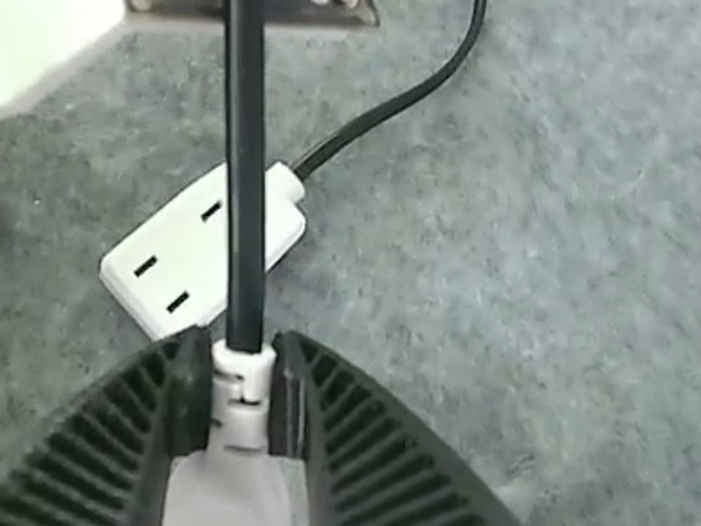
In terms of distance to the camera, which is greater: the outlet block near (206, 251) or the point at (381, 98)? point at (381, 98)
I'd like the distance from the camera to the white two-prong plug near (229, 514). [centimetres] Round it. 13
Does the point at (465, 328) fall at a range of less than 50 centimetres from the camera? Yes.
